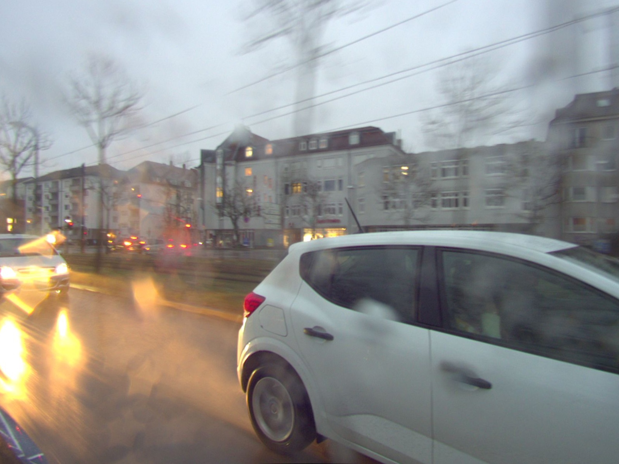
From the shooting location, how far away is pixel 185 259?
25.7 m

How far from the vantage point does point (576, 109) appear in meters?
4.03

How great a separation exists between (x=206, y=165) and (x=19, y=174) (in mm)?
44545

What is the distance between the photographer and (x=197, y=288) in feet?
32.9

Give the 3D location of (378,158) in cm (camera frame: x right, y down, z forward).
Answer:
(820, -846, 4583)

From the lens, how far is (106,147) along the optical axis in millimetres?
13339

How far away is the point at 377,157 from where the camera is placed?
51.6m

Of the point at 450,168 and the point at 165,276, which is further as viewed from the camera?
the point at 450,168

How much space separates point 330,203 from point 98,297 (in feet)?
150

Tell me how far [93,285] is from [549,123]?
37.3 feet

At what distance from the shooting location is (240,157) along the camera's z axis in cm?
6412

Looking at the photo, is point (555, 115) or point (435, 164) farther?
point (435, 164)

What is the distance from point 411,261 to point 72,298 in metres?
10.8

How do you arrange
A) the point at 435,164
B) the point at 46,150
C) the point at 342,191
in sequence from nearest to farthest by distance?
the point at 46,150 < the point at 435,164 < the point at 342,191

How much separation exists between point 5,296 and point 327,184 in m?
47.4

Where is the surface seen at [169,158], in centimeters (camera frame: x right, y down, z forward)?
(-1003, -514, 2769)

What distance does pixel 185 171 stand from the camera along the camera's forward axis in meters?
27.1

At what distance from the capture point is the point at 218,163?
63242 mm

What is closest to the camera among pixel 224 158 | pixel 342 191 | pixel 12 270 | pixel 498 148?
pixel 12 270

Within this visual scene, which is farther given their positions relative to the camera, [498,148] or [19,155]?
[498,148]

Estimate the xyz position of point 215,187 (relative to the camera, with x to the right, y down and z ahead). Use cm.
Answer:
(-1535, -711, 6332)

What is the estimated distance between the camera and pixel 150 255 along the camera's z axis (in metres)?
32.3

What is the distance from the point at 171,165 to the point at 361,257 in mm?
27320
